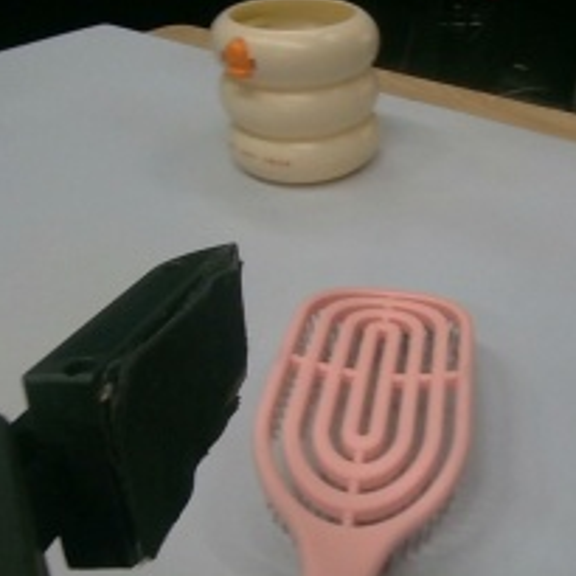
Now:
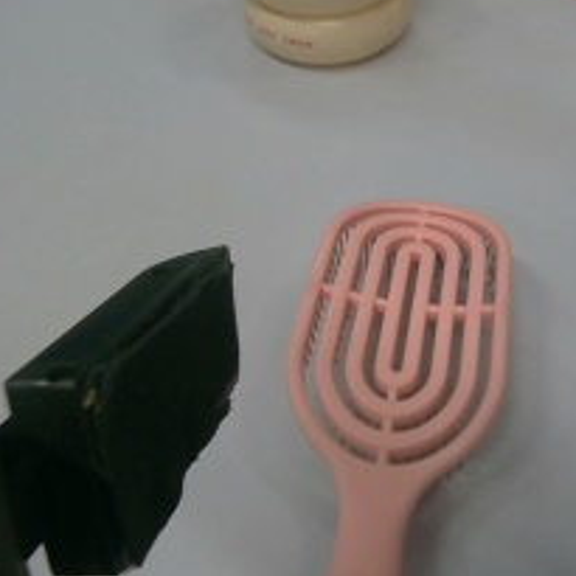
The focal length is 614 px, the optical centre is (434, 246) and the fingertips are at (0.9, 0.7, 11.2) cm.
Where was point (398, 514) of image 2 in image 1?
[363, 574]
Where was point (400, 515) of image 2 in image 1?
[365, 575]
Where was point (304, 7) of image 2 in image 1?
[283, 131]
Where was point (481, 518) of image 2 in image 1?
out of view
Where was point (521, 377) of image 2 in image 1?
[488, 453]
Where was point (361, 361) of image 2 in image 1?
[328, 426]
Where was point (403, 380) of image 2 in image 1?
[369, 444]
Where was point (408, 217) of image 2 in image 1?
[376, 301]
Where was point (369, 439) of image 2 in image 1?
[335, 501]
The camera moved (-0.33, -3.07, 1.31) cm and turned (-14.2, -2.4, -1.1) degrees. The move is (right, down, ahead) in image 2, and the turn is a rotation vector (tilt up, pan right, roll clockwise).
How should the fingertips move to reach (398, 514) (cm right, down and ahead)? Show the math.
Match in image 1: (363, 574)
Lens distortion: small
Without the rotation = (363, 574) rotated by (14.2, 2.4, 1.1) degrees = (390, 396)
Shift in y = 396 - 514 = -118 px
Pixels from centre = 396 - 246 = 150 px
Depth = (focal length · move down - pixels from centre · move ahead) / shift = (614 · (-3.07) - 150 · 1.31) / (-118) = (-1884.98 - 196.5) / (-118) = -2081.48 / (-118) = 17.6 cm
Right of the camera = (x - centre x) · depth / focal length = (398 - 434) · 17.6 / 614 = -1.0 cm
Down from the camera = (y - centre y) · depth / focal length = (514 - 246) · 17.6 / 614 = 7.7 cm
Offset = (right, down, depth) - fingertips = (-1.0, 7.7, 17.6) - (0.9, 0.7, 11.2) = (-1.9, 7.0, 6.4) cm
Is that point where the fingertips would close? no
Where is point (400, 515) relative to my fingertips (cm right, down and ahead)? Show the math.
Match in image 1: (365, 575)
Lens distortion: small
Without the rotation = (365, 575) rotated by (14.2, 2.4, 1.1) degrees = (392, 397)
Shift in y = 397 - 515 = -118 px
Pixels from centre = 397 - 246 = 151 px
Depth = (focal length · move down - pixels from centre · move ahead) / shift = (614 · (-3.07) - 151 · 1.31) / (-118) = (-1884.98 - 197.81) / (-118) = -2082.79 / (-118) = 17.7 cm
Right of the camera = (x - centre x) · depth / focal length = (400 - 434) · 17.7 / 614 = -1.0 cm
Down from the camera = (y - centre y) · depth / focal length = (515 - 246) · 17.7 / 614 = 7.8 cm
Offset = (right, down, depth) - fingertips = (-1.0, 7.8, 17.7) - (0.9, 0.7, 11.2) = (-1.9, 7.1, 6.5) cm
Is that point where the fingertips would close? no
